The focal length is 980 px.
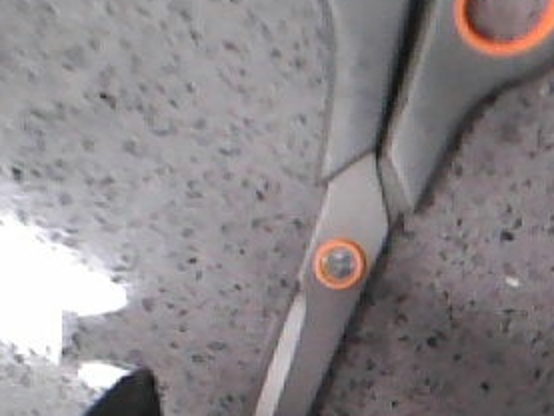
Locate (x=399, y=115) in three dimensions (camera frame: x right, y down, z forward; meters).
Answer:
(0.026, -0.020, 0.208)

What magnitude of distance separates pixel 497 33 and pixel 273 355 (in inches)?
3.44

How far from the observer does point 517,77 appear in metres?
0.208

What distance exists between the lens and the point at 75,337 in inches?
8.46

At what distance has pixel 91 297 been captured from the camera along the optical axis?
21.5 cm

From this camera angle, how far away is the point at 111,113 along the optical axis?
21.4 cm

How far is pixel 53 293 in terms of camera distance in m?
0.215

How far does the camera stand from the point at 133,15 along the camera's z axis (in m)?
0.213

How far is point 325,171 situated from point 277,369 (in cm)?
4.4

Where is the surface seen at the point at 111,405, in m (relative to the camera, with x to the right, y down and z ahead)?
(-0.017, 0.020, 0.105)

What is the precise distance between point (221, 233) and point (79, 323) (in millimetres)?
35

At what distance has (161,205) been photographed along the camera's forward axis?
8.46 inches

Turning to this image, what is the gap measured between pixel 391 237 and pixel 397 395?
35mm

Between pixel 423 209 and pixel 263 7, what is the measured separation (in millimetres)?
57

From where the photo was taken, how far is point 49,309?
215 mm

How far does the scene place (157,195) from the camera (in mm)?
215

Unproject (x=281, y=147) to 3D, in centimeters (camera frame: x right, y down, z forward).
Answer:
(0.1, -1.3, 21.5)
